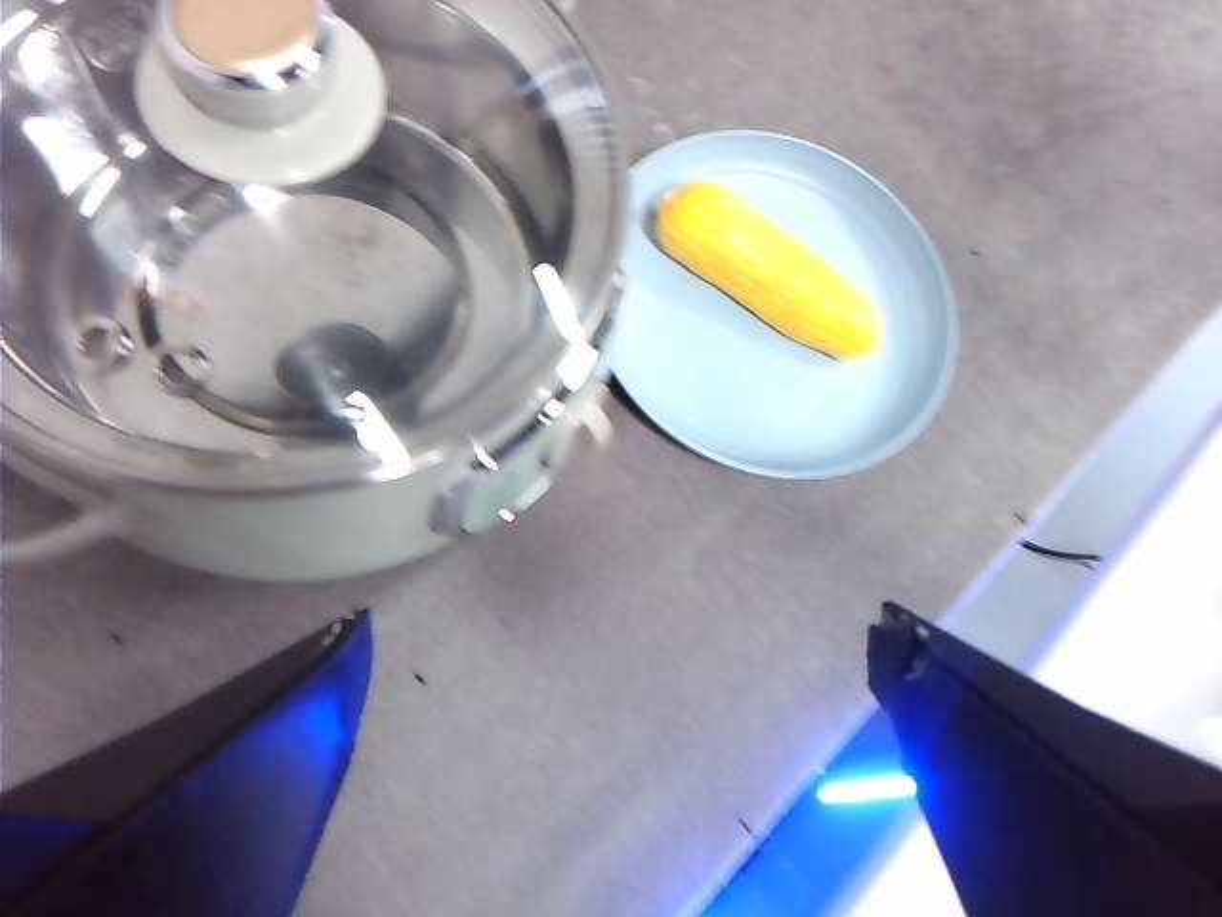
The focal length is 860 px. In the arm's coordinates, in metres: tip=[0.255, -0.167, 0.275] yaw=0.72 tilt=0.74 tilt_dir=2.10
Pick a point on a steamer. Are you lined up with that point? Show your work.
Steamer: at (287, 516)
Going straight down, the gripper lands at: (525, 736)
Error right in the picture ≈ -0.082 m
Error up in the picture ≈ 0.058 m
Picture right, in the arm's axes = (cos(yaw), sin(yaw)) = (cos(0.72), sin(0.72)) = (0.752, 0.659)
Picture up, in the arm's axes = (-sin(yaw), cos(yaw)) = (-0.659, 0.752)
Move = error right × picture right + error up × picture up = -0.082 × (0.752, 0.659) + 0.058 × (-0.659, 0.752) = (-0.100, -0.010) m
New position = tip + move = (0.255, -0.167) + (-0.100, -0.010) = (0.155, -0.177) m
Length of the move = √((-0.100)² + (-0.010)²) = 0.100 m
Lined up (within 0.02 m)? 0.100 ≥ 0.02, so no
